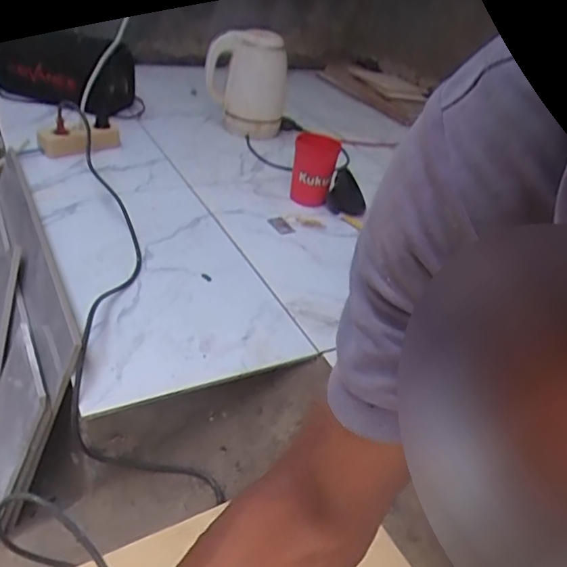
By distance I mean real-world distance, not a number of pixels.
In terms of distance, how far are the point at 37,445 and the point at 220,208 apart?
0.53m

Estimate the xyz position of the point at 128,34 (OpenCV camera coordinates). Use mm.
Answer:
(-358, -572, 1231)

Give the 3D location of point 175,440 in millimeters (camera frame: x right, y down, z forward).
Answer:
(-135, 196, 668)

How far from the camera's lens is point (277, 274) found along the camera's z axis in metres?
0.85

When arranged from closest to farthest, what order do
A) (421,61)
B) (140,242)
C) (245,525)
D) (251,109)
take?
1. (245,525)
2. (140,242)
3. (251,109)
4. (421,61)

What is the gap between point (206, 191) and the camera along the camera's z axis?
1.05m

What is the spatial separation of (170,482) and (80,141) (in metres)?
0.78

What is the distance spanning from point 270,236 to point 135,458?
45.6 cm

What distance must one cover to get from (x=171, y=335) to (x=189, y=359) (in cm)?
4.7

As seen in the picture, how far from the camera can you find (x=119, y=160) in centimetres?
108.5

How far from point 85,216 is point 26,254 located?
168 millimetres

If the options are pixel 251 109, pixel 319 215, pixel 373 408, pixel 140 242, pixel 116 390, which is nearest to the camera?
pixel 373 408

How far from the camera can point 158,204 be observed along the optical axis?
1.00m

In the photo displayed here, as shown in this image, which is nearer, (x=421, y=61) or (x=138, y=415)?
(x=138, y=415)

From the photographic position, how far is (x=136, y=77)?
4.578 ft

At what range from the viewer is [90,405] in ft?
1.93

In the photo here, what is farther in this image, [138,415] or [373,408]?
[138,415]

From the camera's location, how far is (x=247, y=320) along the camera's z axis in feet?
2.43

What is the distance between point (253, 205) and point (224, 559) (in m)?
0.80

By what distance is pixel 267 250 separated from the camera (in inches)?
36.11

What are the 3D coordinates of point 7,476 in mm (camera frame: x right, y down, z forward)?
(-340, 238, 658)

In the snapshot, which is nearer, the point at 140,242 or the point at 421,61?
the point at 140,242

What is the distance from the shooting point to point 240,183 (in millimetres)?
1135
